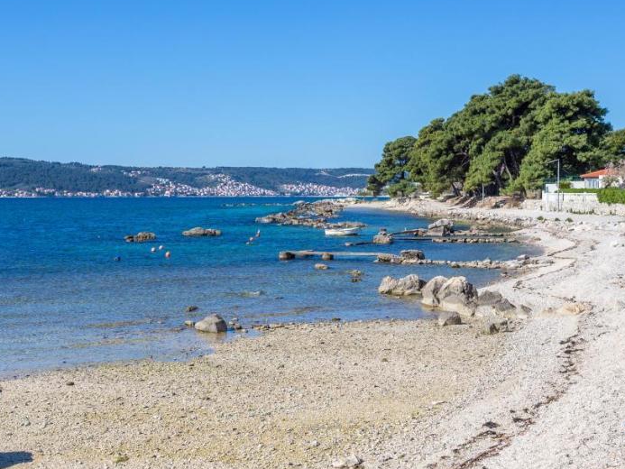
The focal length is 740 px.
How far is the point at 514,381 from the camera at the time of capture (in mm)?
16630

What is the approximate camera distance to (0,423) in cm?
1472

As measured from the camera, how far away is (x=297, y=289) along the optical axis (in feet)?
116

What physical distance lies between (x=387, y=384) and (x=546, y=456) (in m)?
6.69

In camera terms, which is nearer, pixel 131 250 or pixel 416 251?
pixel 416 251

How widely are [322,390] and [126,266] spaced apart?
33375 millimetres

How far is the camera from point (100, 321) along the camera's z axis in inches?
1081

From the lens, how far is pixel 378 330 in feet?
80.0

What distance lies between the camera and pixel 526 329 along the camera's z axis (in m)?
23.1

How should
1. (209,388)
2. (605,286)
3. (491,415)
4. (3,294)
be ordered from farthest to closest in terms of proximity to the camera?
1. (3,294)
2. (605,286)
3. (209,388)
4. (491,415)

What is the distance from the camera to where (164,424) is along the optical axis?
1437 cm

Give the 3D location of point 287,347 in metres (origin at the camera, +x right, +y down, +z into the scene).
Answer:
(-0.75, 3.30, 21.74)

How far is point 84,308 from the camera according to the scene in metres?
30.5

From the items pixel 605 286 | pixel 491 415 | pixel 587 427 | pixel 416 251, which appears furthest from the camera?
pixel 416 251

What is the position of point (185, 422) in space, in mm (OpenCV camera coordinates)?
(-2487, 3668, 14443)

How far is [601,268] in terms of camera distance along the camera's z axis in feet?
112

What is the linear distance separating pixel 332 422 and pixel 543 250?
40.5 meters

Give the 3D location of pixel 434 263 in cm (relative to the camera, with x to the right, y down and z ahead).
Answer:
(734, 179, 4565)

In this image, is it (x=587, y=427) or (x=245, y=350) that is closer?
(x=587, y=427)

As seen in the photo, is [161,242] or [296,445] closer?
[296,445]

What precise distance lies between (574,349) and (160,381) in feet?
34.0

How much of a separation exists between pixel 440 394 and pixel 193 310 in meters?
15.1

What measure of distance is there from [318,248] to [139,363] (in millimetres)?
38340
